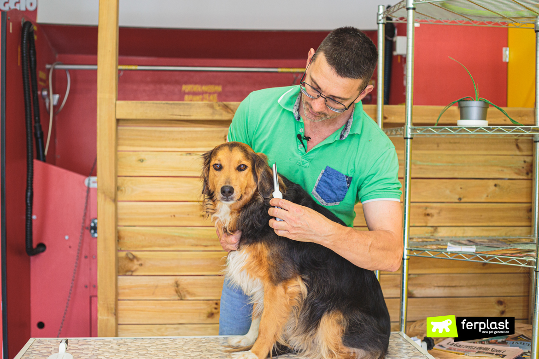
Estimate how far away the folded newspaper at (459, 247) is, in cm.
201.0
